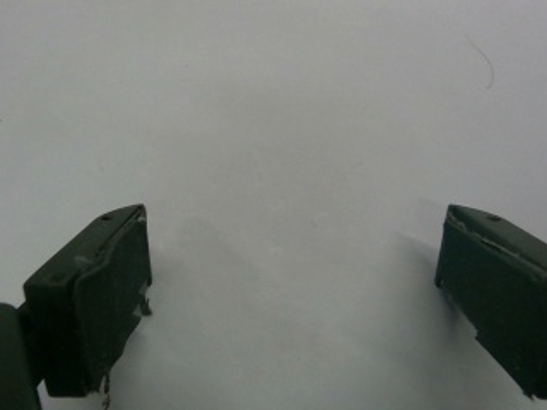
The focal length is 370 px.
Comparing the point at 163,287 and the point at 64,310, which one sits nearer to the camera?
the point at 64,310

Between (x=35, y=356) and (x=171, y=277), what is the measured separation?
0.157ft

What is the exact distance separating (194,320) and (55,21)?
0.469 ft

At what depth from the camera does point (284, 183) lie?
0.404 feet

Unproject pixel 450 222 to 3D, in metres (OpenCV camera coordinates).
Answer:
(0.041, 0.004, 0.087)

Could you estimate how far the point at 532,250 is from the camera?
69 millimetres

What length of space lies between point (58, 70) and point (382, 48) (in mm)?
130

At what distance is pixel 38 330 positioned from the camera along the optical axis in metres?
0.06

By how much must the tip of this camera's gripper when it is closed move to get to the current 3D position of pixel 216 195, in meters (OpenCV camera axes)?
(-0.024, -0.009, 0.008)

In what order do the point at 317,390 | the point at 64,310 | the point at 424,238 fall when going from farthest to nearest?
the point at 424,238 > the point at 317,390 > the point at 64,310

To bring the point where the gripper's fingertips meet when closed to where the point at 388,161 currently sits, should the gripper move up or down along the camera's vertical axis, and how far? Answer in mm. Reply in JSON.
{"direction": "up", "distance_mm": 21}

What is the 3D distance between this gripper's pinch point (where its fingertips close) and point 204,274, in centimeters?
3.0

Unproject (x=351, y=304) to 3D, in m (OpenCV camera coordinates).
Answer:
(0.022, 0.029, 0.107)

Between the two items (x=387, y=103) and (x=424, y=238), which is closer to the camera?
(x=424, y=238)

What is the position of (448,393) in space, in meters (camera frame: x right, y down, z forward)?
(0.046, 0.049, 0.097)

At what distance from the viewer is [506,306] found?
0.07 metres

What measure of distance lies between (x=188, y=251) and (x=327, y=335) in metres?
0.05

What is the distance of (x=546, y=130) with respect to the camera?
5.41 inches

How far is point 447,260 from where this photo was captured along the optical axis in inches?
3.49

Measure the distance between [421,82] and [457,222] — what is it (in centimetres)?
8.1

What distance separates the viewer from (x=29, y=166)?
4.84 inches

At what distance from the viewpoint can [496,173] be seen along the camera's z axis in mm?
128

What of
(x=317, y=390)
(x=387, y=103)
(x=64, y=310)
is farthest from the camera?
(x=387, y=103)

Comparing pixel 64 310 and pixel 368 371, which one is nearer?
pixel 64 310

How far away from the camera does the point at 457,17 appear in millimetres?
164

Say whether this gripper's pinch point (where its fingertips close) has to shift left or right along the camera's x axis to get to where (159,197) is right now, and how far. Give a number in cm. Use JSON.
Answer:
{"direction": "left", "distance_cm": 4.2}

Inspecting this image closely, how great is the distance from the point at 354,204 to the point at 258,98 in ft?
0.18
